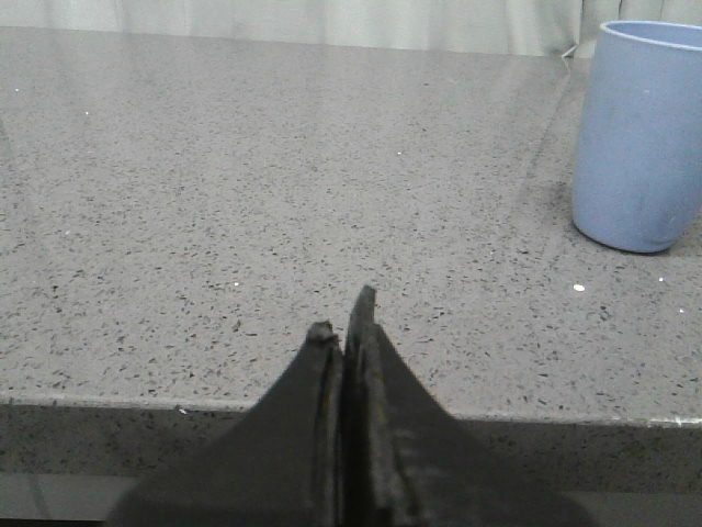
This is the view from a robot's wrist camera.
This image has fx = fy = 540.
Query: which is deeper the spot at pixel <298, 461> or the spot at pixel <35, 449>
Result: The spot at pixel <35, 449>
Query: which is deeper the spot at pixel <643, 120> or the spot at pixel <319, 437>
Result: The spot at pixel <643, 120>
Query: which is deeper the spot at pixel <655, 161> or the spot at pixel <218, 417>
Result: The spot at pixel <655, 161>
